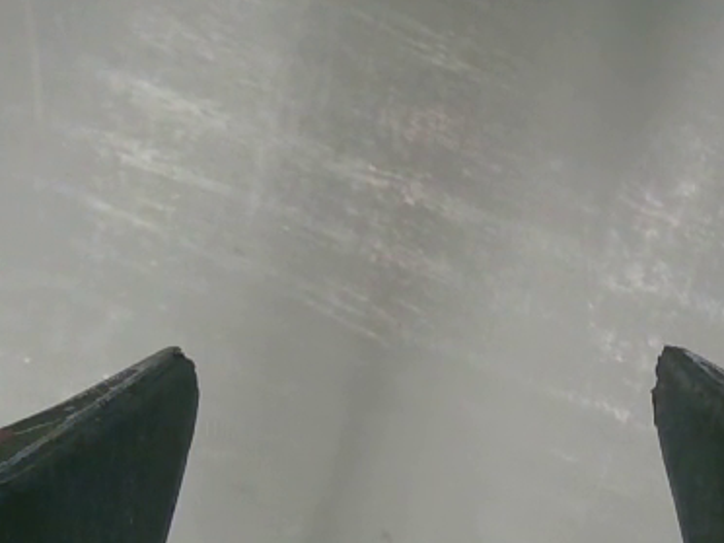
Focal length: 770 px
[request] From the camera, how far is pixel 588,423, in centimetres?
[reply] 34.7 centimetres
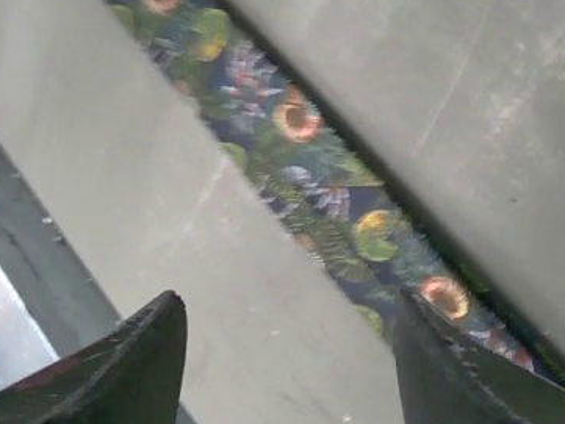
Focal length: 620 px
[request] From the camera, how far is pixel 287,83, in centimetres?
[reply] 24.8 centimetres
